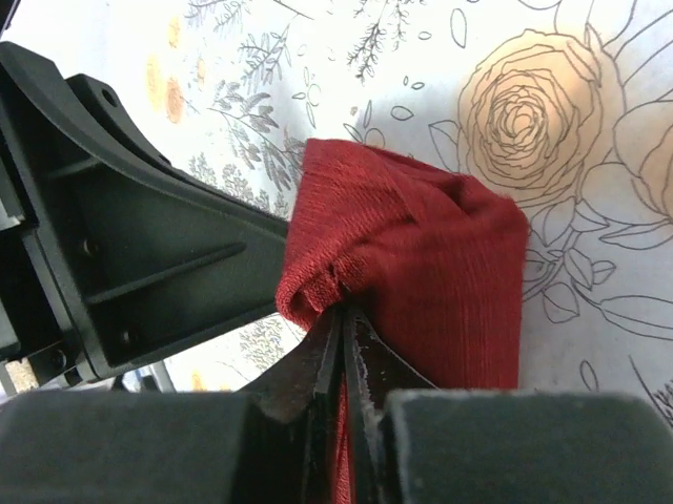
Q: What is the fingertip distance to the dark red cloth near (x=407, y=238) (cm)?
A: 5.9 cm.
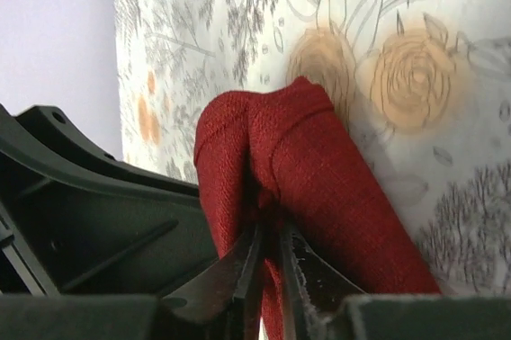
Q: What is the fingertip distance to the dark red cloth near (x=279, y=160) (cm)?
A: 3.8 cm.
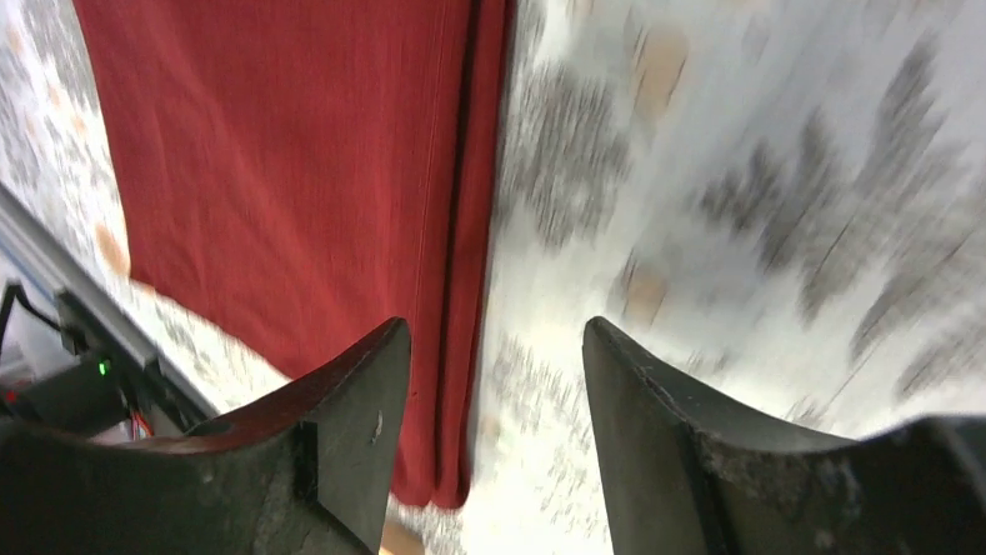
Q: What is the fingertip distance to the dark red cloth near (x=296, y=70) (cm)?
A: 11.8 cm.
